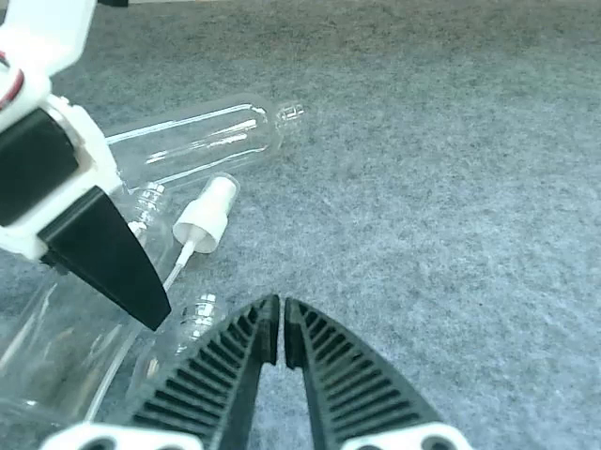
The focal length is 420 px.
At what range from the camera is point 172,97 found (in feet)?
0.980

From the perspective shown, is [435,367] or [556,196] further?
[556,196]

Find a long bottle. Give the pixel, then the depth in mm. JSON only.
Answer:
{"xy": [203, 142], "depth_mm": 269}

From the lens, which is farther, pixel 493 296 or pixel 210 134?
pixel 210 134

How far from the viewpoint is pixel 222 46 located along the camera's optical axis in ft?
1.104

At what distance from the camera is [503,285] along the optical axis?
0.646ft

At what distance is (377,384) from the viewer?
0.297 feet

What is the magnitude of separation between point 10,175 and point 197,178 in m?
0.131

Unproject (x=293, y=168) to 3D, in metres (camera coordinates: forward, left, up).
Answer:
(0.250, 0.011, 0.034)

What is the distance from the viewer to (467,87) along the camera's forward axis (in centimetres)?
29.0

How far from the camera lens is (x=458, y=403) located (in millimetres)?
167

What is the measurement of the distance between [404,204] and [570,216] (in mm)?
85

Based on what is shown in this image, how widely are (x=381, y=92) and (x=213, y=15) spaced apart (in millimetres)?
177

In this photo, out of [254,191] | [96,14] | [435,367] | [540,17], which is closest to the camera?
[435,367]

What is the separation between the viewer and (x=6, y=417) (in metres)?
0.171

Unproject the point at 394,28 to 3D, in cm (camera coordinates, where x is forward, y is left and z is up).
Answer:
(33.9, -6.7, 15.7)

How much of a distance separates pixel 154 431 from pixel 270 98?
252 millimetres

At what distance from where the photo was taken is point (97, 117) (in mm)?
289
